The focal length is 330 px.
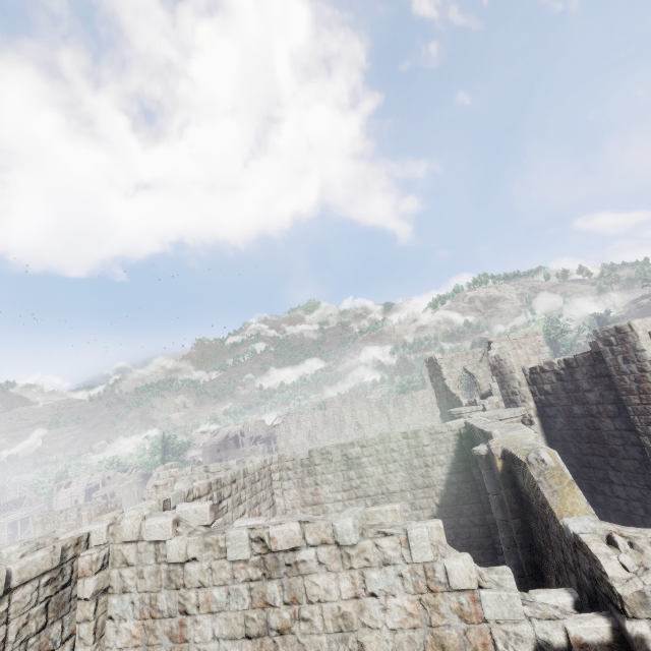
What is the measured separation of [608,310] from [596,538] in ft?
230

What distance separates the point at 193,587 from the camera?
5859 mm

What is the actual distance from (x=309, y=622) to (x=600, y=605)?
4378mm

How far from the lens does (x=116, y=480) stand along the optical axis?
68438 millimetres

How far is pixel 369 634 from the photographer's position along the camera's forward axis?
5.07m

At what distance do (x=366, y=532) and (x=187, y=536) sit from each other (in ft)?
11.1

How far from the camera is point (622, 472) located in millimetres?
11578

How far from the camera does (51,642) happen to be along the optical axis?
218 inches

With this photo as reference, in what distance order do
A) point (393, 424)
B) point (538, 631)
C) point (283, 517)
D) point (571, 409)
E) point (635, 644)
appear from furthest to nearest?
1. point (393, 424)
2. point (571, 409)
3. point (283, 517)
4. point (538, 631)
5. point (635, 644)

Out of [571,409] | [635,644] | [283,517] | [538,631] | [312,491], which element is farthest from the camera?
[312,491]

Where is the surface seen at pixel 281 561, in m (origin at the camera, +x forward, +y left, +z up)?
(5.62, 0.76, -4.09)

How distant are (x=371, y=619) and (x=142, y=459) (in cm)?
7478

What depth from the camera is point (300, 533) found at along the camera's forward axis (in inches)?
222

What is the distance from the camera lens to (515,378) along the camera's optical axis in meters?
14.9

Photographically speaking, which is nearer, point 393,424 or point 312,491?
point 312,491

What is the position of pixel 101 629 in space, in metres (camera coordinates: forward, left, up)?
(6.00, 4.14, -5.60)

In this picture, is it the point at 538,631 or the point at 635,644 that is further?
the point at 538,631

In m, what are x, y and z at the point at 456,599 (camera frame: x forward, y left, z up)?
(4.93, -1.98, -4.15)

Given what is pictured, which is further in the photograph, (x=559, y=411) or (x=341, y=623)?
(x=559, y=411)

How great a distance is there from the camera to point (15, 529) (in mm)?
71250

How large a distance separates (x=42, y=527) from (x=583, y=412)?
41.2 meters

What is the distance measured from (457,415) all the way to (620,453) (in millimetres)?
9888

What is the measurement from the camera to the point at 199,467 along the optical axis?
1647 centimetres
